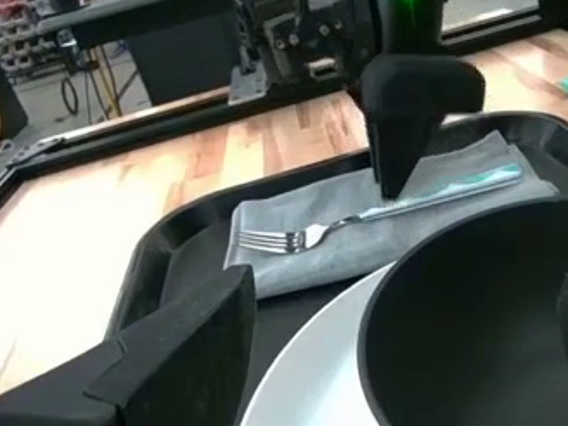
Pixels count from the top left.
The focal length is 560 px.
### Tell me the horizontal and vertical moves to align the end effector with the bowl at x=490, y=335. Give it in metres. Digits only. Use signs: + is right and down.
0.049, 0.090

### How far in the gripper's pointing direction does the bowl at x=490, y=335 lie beyond the fingertips, in metres? Digits only.
0.116

